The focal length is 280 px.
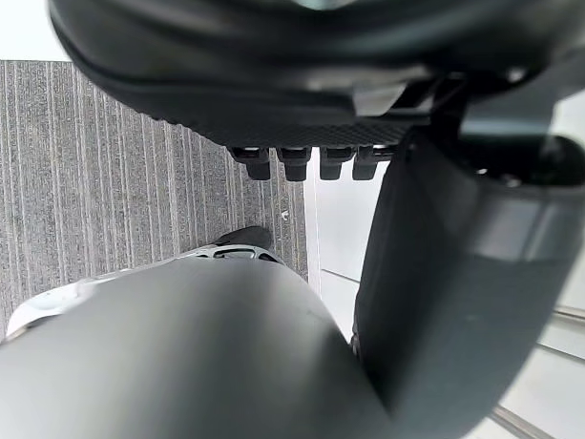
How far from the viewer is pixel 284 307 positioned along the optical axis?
0.082 meters

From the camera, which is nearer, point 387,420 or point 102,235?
point 387,420

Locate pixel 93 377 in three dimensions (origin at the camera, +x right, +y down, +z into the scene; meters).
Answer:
(-0.040, 0.032, 0.058)

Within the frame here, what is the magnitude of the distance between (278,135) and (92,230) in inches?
24.17

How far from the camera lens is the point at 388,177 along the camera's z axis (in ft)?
0.196

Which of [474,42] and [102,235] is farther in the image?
[102,235]

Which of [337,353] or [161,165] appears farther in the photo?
[161,165]

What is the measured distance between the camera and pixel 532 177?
0.043 meters

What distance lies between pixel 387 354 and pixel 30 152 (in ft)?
2.331

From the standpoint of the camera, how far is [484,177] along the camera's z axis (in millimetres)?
39

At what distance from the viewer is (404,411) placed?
60mm

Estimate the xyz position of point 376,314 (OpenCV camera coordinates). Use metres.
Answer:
(0.019, 0.021, 0.062)

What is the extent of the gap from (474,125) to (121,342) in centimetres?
8.5

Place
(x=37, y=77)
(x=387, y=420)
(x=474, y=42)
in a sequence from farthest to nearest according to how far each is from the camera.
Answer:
1. (x=37, y=77)
2. (x=387, y=420)
3. (x=474, y=42)

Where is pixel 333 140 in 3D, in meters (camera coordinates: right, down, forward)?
(0.011, -0.021, 0.076)

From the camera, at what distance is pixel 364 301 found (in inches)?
2.69

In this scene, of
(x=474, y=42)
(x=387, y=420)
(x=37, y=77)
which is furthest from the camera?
(x=37, y=77)

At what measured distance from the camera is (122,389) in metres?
0.055

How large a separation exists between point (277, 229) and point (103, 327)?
568mm

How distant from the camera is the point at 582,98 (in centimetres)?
13.5

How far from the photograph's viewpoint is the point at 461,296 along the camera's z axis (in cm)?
4.5

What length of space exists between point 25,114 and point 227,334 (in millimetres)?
704

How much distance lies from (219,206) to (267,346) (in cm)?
56.7
